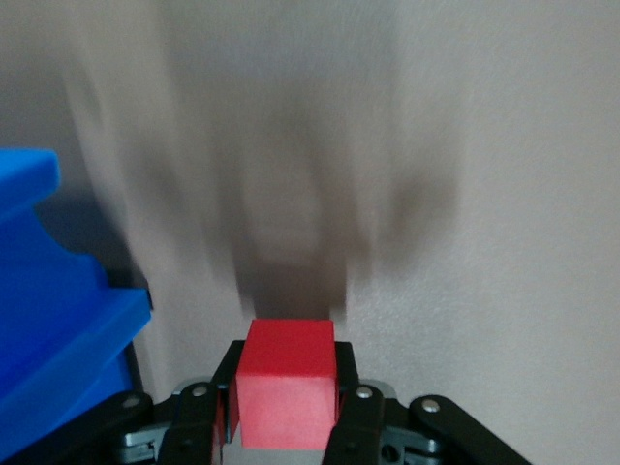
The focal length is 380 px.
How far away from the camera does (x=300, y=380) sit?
12.7 centimetres

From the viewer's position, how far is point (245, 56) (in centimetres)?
14.9

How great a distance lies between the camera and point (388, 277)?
176 mm

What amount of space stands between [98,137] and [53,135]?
2.3cm

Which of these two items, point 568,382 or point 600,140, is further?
point 568,382

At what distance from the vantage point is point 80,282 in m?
0.171

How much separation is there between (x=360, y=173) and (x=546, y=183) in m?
0.076

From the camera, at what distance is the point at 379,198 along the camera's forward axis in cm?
16.3

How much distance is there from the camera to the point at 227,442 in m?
0.126

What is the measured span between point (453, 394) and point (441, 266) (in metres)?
0.074

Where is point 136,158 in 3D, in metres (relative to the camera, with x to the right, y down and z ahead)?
(-0.080, -0.035, 0.169)

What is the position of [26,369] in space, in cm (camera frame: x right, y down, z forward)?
(-9.7, 4.5, 12.6)

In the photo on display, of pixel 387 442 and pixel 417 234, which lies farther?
pixel 417 234

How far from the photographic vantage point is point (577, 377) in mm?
181

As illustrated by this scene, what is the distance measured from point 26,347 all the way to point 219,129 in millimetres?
109

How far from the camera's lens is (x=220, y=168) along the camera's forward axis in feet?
0.543

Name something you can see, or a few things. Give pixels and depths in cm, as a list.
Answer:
- red cube (288, 383): 12.7 cm

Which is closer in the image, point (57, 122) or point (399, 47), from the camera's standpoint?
point (399, 47)
